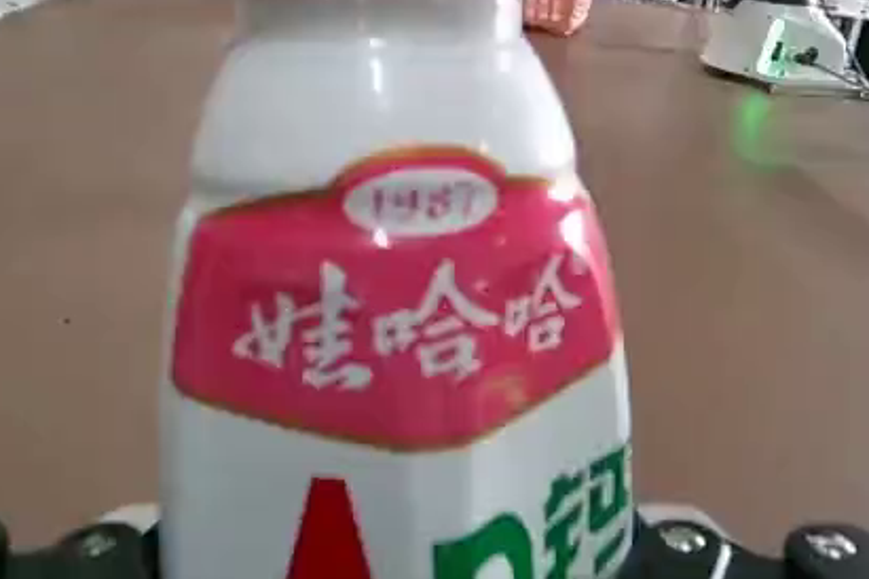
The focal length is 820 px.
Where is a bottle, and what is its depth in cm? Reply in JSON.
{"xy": [398, 303], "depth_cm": 7.4}
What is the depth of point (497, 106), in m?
0.08
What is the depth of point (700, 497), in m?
0.35
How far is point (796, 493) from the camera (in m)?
0.36
